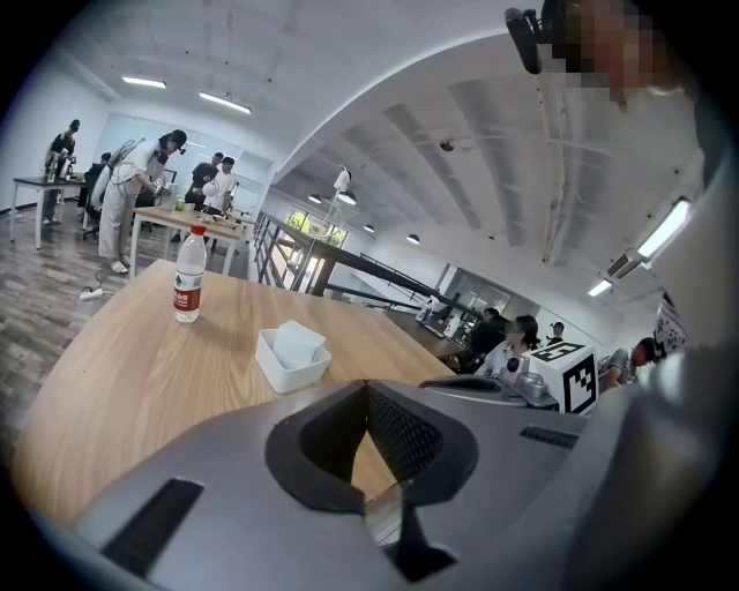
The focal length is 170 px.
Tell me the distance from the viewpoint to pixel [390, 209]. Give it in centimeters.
587.1cm

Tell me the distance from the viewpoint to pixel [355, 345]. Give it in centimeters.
60.3cm

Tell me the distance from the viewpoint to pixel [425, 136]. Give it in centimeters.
237.7cm

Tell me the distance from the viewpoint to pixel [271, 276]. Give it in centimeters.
163.4cm

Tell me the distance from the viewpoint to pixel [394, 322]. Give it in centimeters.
112.7cm

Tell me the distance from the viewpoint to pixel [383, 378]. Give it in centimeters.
49.4cm

